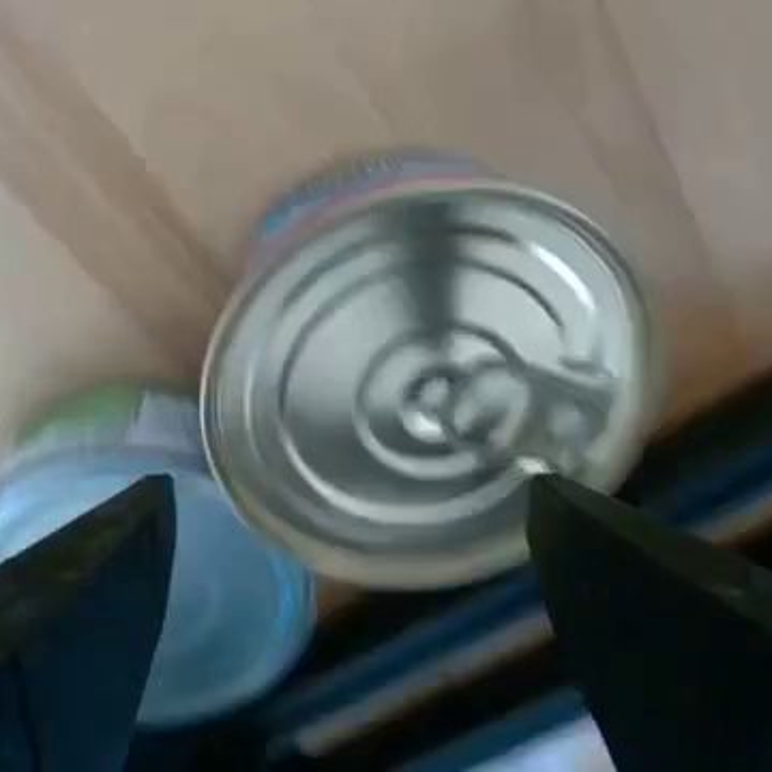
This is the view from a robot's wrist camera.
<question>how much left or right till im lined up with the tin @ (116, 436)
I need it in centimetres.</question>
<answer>5.6cm left</answer>
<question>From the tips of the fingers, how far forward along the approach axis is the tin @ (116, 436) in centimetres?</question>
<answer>6.3cm</answer>
